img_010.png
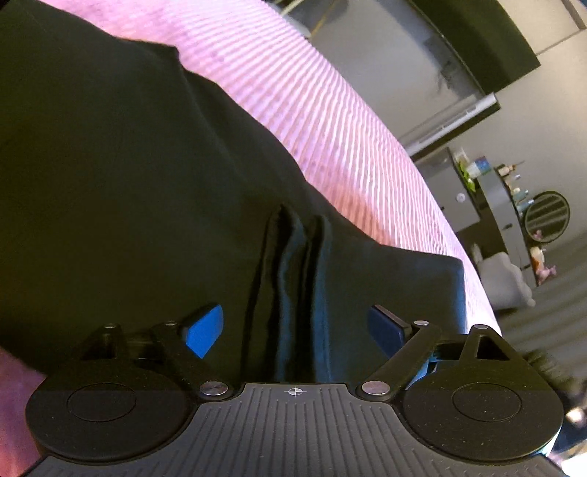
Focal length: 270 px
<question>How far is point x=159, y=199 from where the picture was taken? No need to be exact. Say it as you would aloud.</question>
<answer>Fourteen centimetres.</answer>
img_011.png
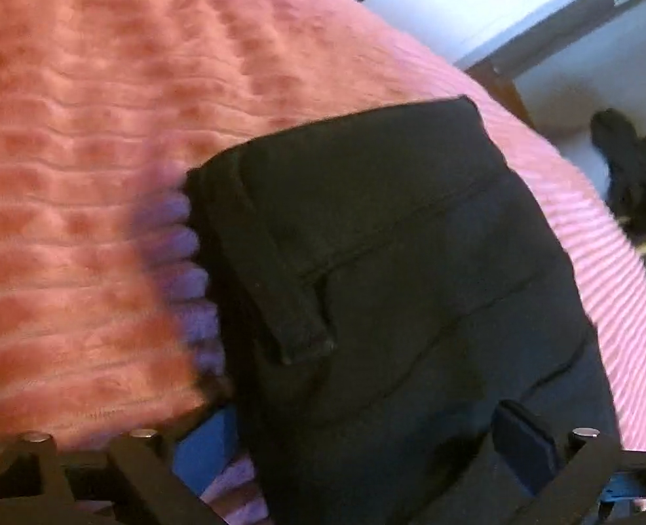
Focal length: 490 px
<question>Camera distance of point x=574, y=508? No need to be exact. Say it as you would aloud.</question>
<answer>Seven centimetres.</answer>
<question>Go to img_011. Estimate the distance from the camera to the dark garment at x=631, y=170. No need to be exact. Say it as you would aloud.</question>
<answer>One hundred eighty-seven centimetres.</answer>
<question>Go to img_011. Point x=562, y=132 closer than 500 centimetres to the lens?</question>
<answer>Yep.</answer>
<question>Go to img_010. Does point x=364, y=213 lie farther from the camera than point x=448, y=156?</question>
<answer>Nope.</answer>
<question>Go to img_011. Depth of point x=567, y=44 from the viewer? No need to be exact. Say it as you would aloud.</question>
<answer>Two hundred fifty-seven centimetres.</answer>
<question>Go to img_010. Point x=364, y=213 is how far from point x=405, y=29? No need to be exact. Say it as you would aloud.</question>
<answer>Two hundred seven centimetres.</answer>
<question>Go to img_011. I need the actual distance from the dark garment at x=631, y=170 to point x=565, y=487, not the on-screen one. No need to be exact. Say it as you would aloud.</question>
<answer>Two hundred twenty-eight centimetres.</answer>
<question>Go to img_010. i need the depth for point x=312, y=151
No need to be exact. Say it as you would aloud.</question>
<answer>Twenty-nine centimetres.</answer>
